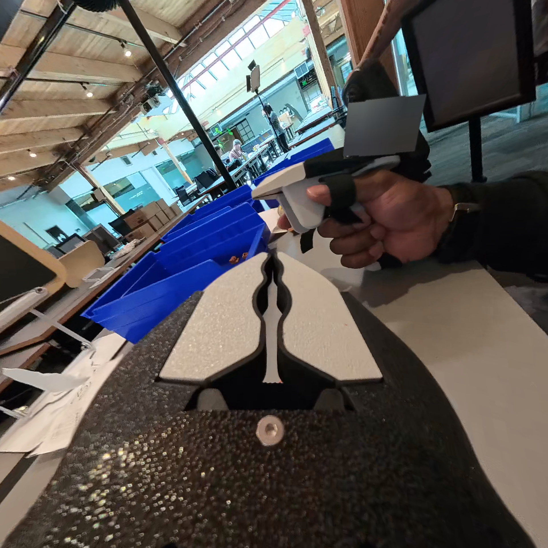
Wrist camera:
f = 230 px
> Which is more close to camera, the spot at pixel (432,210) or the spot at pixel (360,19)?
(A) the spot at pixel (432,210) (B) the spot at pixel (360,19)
(A)
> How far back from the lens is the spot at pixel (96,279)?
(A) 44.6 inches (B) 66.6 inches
(B)
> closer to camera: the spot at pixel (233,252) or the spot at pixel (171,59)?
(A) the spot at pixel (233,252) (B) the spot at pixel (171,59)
(A)
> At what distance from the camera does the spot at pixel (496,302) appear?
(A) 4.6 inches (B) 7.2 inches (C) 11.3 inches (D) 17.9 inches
(B)
